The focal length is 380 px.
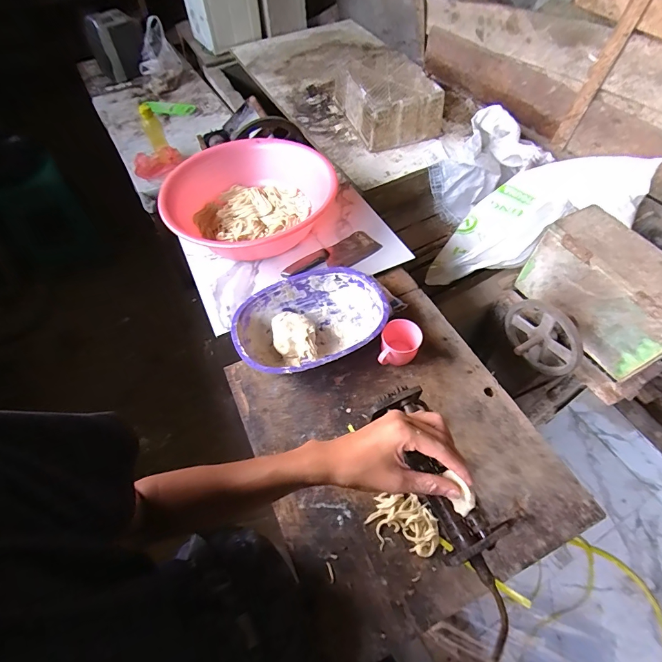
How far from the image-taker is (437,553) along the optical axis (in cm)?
56.8

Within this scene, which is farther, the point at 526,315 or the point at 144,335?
the point at 144,335

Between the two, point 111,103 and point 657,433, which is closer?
point 657,433

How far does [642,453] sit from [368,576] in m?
1.300

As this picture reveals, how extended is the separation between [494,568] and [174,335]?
5.525 ft

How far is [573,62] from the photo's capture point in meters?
1.425

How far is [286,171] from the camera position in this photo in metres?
1.055

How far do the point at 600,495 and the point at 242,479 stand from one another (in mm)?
1533

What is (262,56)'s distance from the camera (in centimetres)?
220.1

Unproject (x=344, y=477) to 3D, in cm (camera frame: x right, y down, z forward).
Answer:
(1.3, 14.3, 37.0)

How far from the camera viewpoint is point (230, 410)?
153.1 centimetres

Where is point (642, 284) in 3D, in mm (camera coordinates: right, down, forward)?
(638, -96, 773)

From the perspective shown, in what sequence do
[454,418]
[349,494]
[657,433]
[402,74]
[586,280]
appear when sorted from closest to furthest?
1. [349,494]
2. [454,418]
3. [586,280]
4. [657,433]
5. [402,74]

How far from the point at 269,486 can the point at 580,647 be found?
4.527 ft

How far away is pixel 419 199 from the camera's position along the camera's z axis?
1614mm

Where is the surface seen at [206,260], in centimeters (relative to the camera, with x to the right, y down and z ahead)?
(-30.8, -17.4, 93.5)

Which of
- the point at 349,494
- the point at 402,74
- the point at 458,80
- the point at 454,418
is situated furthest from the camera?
the point at 458,80

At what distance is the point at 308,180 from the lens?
3.368 feet

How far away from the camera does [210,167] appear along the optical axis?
1.013 meters

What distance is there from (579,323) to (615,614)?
3.244 ft

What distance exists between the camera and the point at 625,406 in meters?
1.384

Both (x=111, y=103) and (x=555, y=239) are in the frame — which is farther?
(x=111, y=103)

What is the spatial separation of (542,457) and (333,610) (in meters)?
0.417
